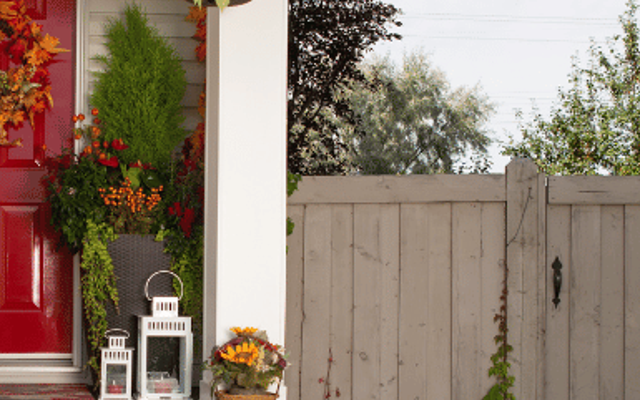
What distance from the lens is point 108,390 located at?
3.54 meters

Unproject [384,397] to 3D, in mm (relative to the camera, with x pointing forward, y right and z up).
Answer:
(3907, 267, -821)

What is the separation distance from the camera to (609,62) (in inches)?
498

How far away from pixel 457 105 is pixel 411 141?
1.10 metres

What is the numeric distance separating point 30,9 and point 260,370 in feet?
7.08

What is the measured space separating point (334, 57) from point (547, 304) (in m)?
3.71

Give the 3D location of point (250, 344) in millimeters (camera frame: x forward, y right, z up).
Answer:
(3099, -232, -481)

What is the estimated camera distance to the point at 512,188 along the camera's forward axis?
396 cm

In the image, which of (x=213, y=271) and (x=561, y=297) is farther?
(x=561, y=297)

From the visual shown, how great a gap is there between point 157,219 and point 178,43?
0.94 m

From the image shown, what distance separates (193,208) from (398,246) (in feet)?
2.84

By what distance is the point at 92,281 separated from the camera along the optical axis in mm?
3722

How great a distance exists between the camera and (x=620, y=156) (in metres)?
11.9

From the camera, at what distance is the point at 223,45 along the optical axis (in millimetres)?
3315

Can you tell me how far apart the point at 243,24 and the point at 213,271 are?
2.87 feet

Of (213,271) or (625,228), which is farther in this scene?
(625,228)

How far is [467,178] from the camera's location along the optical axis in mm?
3958

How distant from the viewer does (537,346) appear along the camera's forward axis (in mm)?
3882

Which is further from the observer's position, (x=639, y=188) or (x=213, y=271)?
(x=639, y=188)

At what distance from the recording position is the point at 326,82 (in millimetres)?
7140

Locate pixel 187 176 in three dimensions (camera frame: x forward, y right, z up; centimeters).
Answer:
(389, -55, 10)
